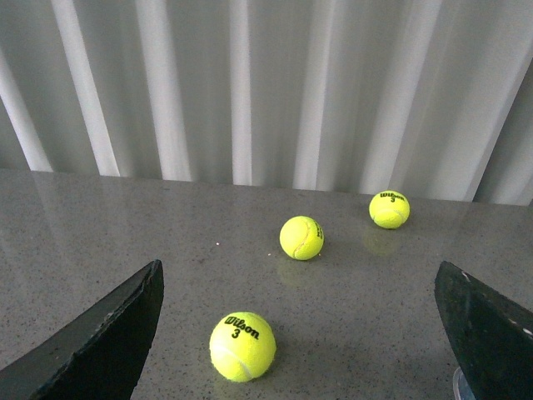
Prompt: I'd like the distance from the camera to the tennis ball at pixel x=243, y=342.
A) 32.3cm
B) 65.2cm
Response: A) 32.3cm

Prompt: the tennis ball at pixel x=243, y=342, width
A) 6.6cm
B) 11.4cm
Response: A) 6.6cm

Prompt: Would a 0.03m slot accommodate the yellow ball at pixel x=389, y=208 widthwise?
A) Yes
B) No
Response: B) No

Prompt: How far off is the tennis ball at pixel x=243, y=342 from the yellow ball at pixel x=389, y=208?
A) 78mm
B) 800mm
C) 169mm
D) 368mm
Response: D) 368mm

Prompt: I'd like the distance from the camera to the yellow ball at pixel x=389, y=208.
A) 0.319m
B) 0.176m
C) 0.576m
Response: C) 0.576m

